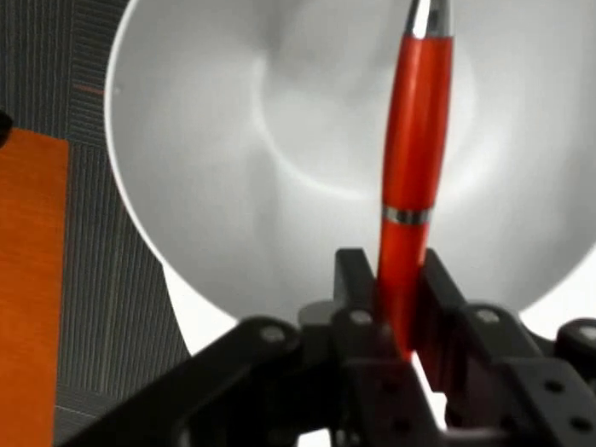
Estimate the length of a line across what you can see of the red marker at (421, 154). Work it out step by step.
Real size ≈ 1.3 cm
Edge pixels: (384, 149), (442, 157)
Size in pixels = √((442 - 384)² + (157 - 149)²) = 59 px
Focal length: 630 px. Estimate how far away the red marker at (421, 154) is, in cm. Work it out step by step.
Distance = focal length · real size / size in pixels = 630 · 1.3 / 59 = 13.9 cm
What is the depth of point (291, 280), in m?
0.262
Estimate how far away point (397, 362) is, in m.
0.105
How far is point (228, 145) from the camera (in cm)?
26.3
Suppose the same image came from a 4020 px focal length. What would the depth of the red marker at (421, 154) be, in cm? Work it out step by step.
Distance = focal length · real size / size in pixels = 4020 · 1.3 / 59 = 88.6 cm
